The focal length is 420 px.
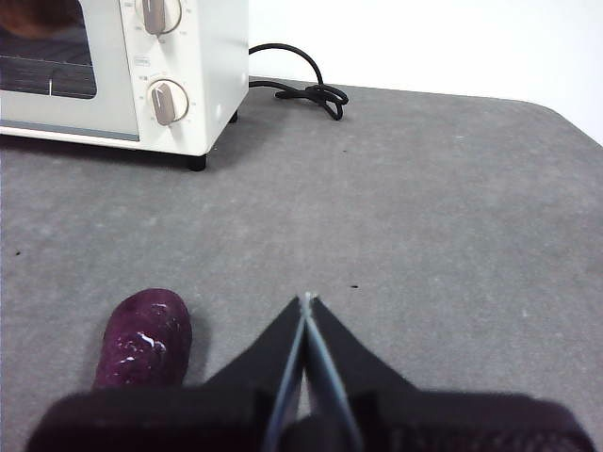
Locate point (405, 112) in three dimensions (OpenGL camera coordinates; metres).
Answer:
(0.150, 0.174, -0.659)

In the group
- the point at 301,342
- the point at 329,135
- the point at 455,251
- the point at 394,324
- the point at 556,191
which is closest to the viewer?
the point at 301,342

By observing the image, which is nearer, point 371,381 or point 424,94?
point 371,381

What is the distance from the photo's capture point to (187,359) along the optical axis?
231mm

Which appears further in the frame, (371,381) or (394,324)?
(394,324)

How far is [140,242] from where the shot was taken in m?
0.336

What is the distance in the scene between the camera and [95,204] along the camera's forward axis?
37.2 centimetres

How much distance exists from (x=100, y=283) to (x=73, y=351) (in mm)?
58

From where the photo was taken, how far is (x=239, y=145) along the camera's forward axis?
0.505 metres

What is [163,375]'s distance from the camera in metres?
0.203

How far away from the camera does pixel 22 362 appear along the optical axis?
0.238 metres

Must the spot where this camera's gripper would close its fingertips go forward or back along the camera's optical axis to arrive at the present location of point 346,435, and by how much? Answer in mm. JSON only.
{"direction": "back", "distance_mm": 58}

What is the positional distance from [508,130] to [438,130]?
0.371ft

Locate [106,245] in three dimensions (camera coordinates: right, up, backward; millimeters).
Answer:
(-156, -16, -330)

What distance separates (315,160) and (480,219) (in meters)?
0.191

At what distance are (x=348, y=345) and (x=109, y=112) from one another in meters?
0.373

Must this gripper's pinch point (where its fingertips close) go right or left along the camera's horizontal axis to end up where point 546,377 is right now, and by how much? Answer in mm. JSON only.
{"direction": "right", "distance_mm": 148}

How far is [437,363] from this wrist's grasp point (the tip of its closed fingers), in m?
0.166

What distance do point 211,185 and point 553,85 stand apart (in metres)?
0.646

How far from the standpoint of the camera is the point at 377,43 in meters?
0.717

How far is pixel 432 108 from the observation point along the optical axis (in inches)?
27.14

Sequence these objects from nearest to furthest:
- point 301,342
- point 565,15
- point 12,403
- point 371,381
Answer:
point 371,381 < point 301,342 < point 12,403 < point 565,15

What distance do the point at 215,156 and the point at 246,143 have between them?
0.053 metres

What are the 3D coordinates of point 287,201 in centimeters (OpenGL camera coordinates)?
(-2.1, 2.3, -41.0)

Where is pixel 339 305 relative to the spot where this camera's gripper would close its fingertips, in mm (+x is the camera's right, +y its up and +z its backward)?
(22, -31, -165)

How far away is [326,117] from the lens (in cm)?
61.2
